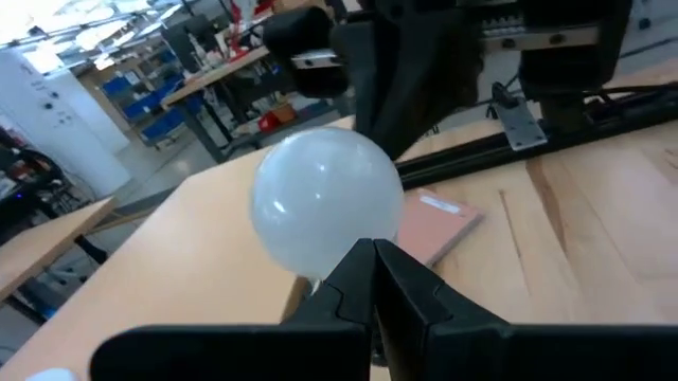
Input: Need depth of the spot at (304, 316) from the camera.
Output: 6 cm
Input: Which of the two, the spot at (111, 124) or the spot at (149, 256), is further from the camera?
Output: the spot at (111, 124)
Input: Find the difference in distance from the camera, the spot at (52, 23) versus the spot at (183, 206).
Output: 314 cm
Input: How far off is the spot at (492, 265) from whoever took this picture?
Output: 40 cm
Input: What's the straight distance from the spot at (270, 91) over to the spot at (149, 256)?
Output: 225 cm
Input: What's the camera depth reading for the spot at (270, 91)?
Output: 286 cm
